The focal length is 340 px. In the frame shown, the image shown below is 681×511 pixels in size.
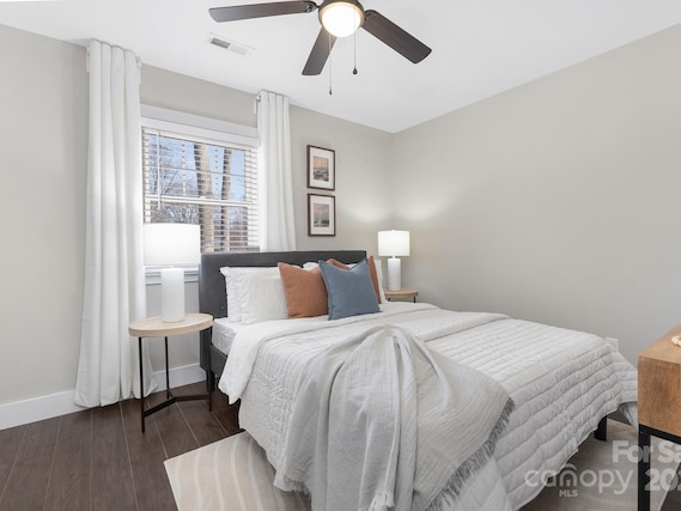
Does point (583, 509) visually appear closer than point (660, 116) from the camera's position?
Yes

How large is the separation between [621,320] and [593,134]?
1.50m

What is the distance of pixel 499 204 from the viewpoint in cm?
338

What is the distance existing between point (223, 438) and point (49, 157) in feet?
7.51

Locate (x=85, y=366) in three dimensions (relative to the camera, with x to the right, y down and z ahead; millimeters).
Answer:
(-1840, 806, 2566)

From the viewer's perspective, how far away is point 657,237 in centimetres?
241

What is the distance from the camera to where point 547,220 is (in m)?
3.02

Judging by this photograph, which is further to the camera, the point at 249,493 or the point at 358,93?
the point at 358,93

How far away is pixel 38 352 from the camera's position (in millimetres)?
2496

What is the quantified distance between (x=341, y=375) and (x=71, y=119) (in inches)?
108

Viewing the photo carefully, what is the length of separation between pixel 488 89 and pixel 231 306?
307 centimetres

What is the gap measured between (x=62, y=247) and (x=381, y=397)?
2.60m

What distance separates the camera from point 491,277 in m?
3.46

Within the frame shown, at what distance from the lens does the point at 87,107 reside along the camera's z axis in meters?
2.65

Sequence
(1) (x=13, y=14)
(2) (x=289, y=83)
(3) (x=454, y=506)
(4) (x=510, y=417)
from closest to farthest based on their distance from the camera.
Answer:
(3) (x=454, y=506)
(4) (x=510, y=417)
(1) (x=13, y=14)
(2) (x=289, y=83)

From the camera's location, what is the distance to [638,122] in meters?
2.49

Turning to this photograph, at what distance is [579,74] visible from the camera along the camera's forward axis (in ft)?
9.14

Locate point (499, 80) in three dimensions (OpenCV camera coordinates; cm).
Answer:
(146, -160, 309)

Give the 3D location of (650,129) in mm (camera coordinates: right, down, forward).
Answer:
(2270, -919, 2435)

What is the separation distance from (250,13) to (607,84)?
8.85 ft

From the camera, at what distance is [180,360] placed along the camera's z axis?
3.03m

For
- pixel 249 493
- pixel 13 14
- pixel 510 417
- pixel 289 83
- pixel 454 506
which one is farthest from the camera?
pixel 289 83

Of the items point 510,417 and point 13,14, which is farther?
point 13,14
